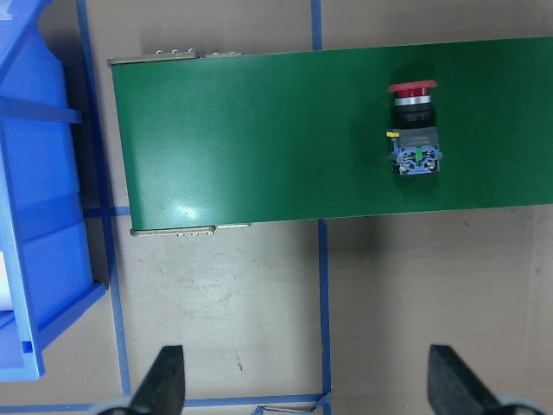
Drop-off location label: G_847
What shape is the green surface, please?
It is a long, flat rectangle that runs out of view on the right.

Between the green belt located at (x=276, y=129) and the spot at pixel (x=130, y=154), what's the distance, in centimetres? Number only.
13.6

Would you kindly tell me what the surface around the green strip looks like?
It is a flat, greyish-beige surface marked with lines of blue tape.

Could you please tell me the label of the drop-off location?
G_847

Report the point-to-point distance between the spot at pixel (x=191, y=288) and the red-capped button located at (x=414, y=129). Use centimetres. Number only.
29.2

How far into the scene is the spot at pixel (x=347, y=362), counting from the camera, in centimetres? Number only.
47.4

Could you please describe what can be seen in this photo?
A green belt-like strip runs across a pale surface marked with blue tape lines, and a push button with a red cap and a black body lies on it. A blue plastic bin is partly in view on the left. Two dark gripper fingers show at the bottom edge.

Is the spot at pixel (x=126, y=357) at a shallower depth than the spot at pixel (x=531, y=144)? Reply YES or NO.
NO

